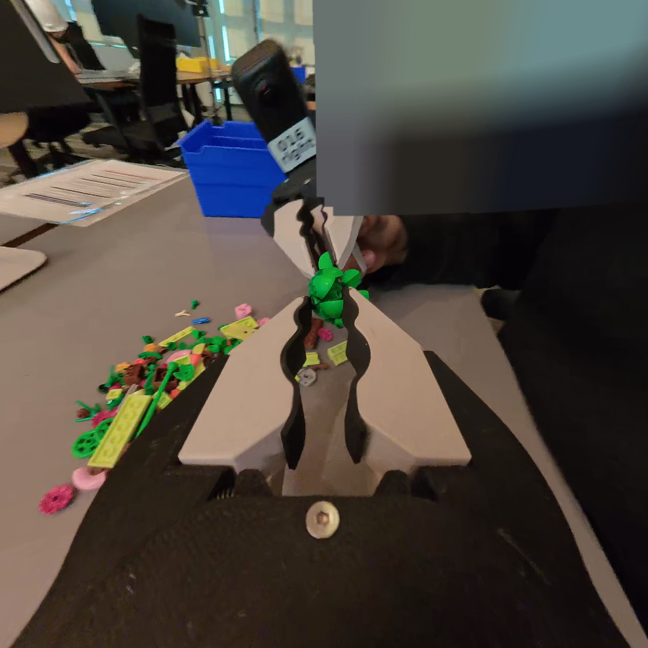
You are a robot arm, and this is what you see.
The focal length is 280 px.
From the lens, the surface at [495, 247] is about 33 cm away.
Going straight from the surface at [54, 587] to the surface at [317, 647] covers 4 cm.
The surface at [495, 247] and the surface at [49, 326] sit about 47 cm from each other.
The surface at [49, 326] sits 26 cm from the camera.
